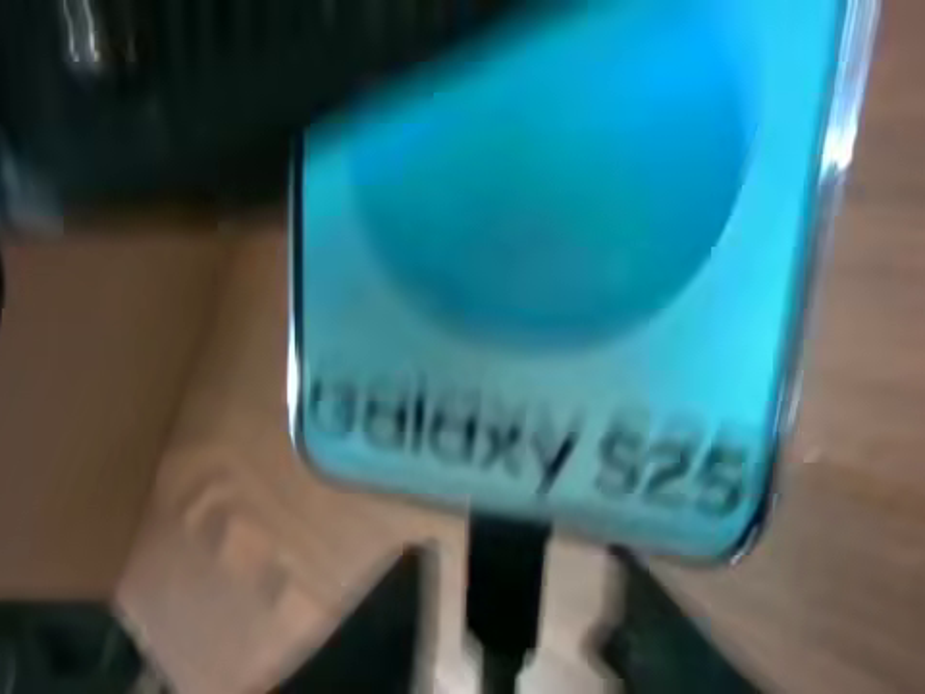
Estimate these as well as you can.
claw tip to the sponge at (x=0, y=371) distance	No sponge in this image.
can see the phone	Yes.
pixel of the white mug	White mug not visible.
